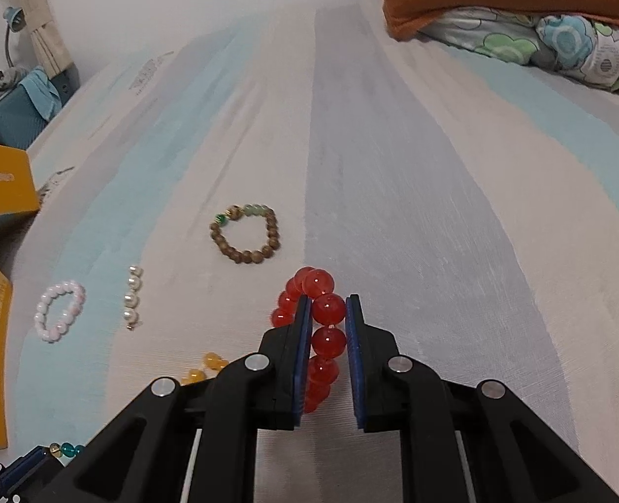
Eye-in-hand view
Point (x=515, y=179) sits 0.220 m from the camera.
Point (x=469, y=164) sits 0.243 m from the camera.
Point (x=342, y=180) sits 0.255 m from the camera.
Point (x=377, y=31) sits 0.587 m from the camera.
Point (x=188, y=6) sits 0.736 m from the camera.
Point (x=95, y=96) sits 0.710 m from the camera.
